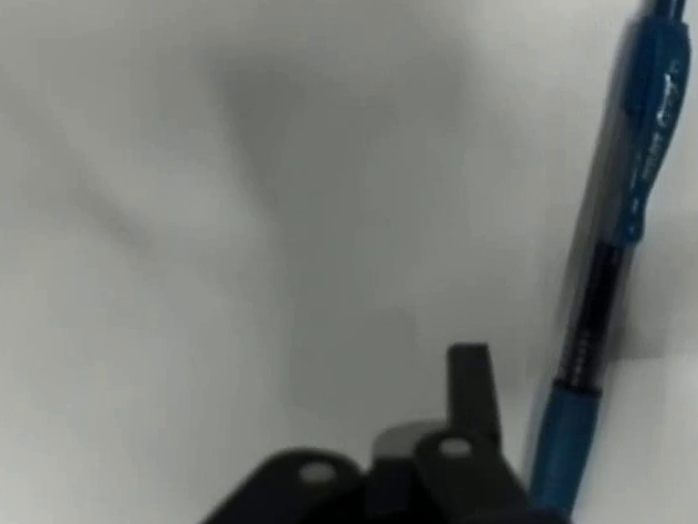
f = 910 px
Input: What's the distance to the pen located at [616, 262] from the camera position? A rough figure will do. Spell it out.
Output: Eighteen centimetres.
Input: Camera-to-spot at [62, 329] range? A rough figure will do. Spell it out.
Output: Twenty centimetres.
Input: what is distance between the pen located at [616, 262] and the spot at [62, 329]
A rough figure will do. Spell it out.
Output: Twelve centimetres.
Input: Report the point-to-point distance between the spot at [205, 5] and the spot at [546, 182]. A rough figure will do. Spell it out.
Output: Eight centimetres.
Input: Roughly how far is the spot at [530, 30] from the spot at [625, 307] in the actual scene? A rough figure will do. Spell it out.
Output: Six centimetres.
Input: In the actual world, the spot at [65, 507] is how far from the spot at [454, 56]? A rough figure will do. Spell it out.
Output: Thirteen centimetres.
